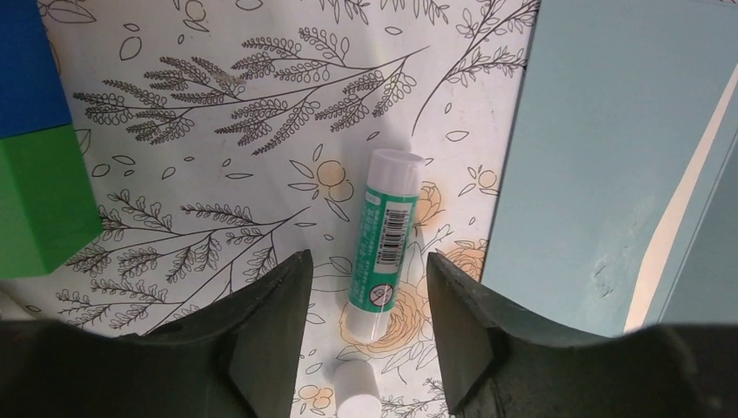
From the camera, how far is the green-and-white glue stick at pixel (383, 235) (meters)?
0.133
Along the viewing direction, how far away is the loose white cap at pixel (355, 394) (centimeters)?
15.9
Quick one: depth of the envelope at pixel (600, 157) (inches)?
6.3
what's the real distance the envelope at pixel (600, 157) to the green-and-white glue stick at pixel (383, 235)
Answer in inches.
4.1
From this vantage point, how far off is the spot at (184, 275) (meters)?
0.146
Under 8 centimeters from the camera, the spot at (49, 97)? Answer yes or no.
no
